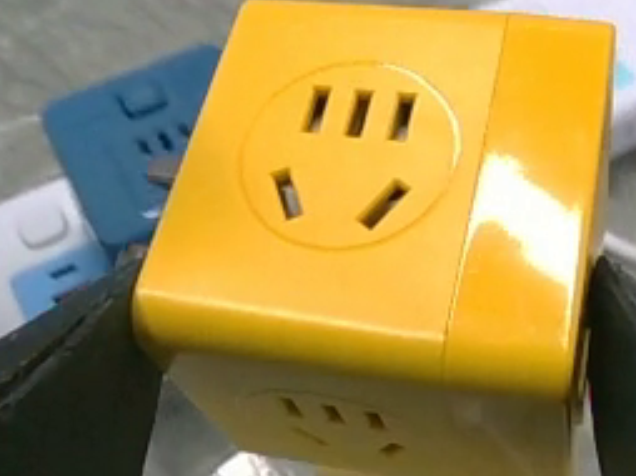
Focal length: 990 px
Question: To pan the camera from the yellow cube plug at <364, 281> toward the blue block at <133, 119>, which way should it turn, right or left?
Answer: left

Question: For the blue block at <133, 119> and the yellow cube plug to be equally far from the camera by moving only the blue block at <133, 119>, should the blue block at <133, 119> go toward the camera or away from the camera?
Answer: toward the camera

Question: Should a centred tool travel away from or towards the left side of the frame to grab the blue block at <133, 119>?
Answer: towards

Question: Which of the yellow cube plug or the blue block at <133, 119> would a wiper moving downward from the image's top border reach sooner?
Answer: the blue block

